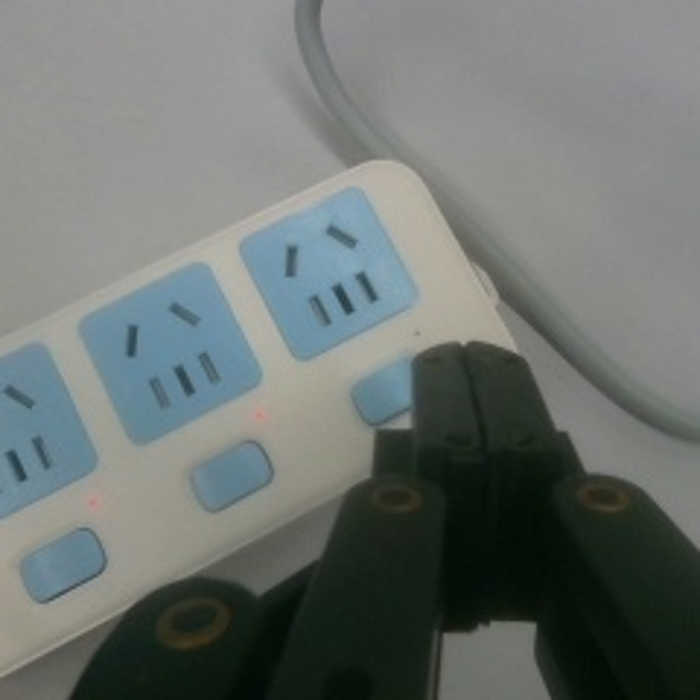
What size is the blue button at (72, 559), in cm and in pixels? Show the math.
True size ≈ 1.8 cm
Opposite edges: (24, 584), (100, 546)
Apparent size = √((100 − 24)² + (584 − 546)²) = 85 px
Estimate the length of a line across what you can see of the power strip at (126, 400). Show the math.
True size ≈ 6.7 cm
Opposite edges: (79, 305), (207, 561)
Apparent size = √((207 − 79)² + (561 − 305)²) = 286 px
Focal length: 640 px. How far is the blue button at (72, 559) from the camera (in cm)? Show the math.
Distance = focal length × true size / apparent size = 640 × 1.8 / 85 = 13.6 cm
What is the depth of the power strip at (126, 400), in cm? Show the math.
Distance = focal length × true size / apparent size = 640 × 6.7 / 286 = 15.0 cm
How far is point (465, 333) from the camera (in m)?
0.16
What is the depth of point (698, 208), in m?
0.20
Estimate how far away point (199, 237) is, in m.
0.18
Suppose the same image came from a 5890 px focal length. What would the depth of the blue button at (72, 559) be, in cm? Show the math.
Distance = focal length × true size / apparent size = 5890 × 1.8 / 85 = 124.7 cm
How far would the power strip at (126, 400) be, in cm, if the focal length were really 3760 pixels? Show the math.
Distance = focal length × true size / apparent size = 3760 × 6.7 / 286 = 88.1 cm
